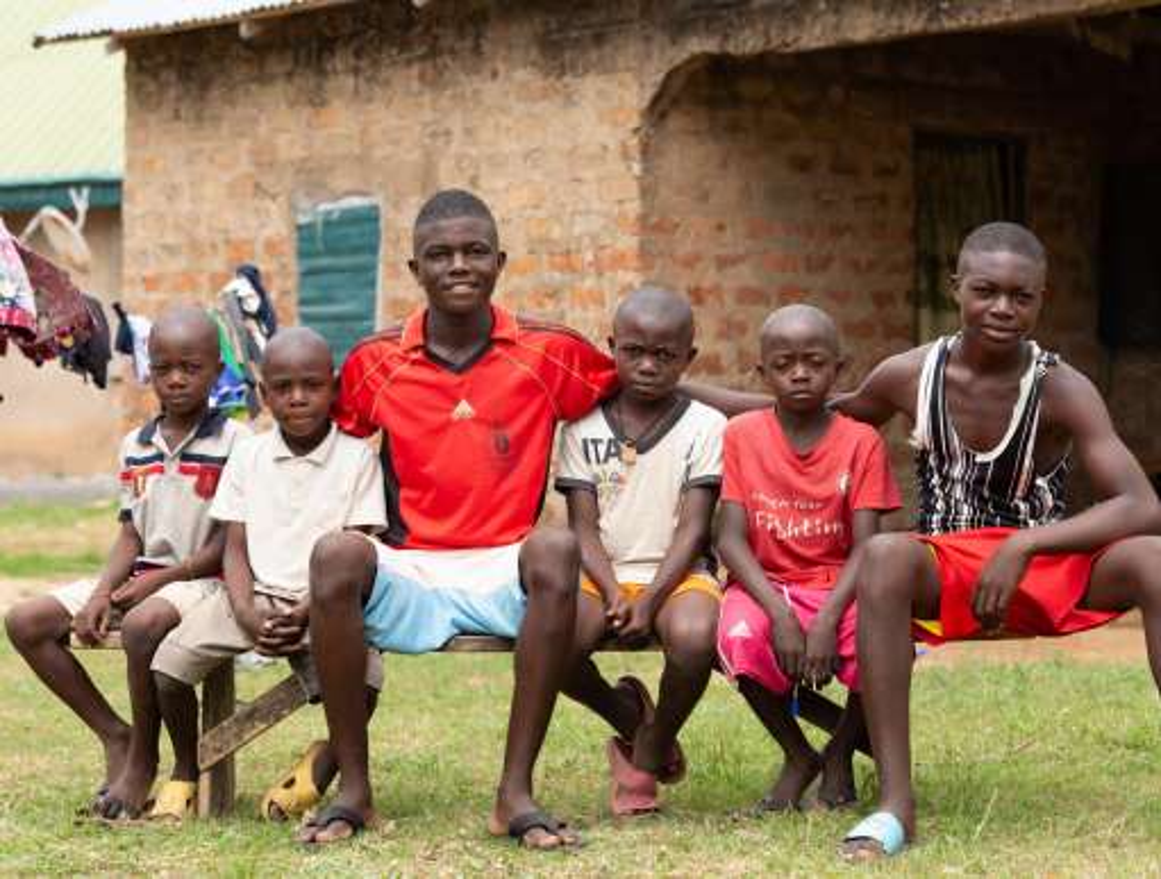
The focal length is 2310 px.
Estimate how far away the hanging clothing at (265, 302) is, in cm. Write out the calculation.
Opposite edges: (244, 263), (270, 337)
True size ≈ 34.6 cm
Size in the image = √((270 − 244)² + (337 − 263)²) = 78 px
Distance from the camera = focal length × true size / size in the image = 2310 × 34.6 / 78 = 1024.7 cm
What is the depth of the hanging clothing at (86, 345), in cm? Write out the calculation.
Opposite edges: (97, 298), (71, 372)
True size ≈ 28.0 cm
Size in the image = √((97 − 71)² + (372 − 298)²) = 78 px
Distance from the camera = focal length × true size / size in the image = 2310 × 28.0 / 78 = 829.2 cm
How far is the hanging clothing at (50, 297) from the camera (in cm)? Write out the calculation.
Opposite edges: (47, 259), (38, 366)
True size ≈ 33.6 cm
Size in the image = √((47 − 38)² + (366 − 259)²) = 107 px
Distance from the camera = focal length × true size / size in the image = 2310 × 33.6 / 107 = 725.4 cm
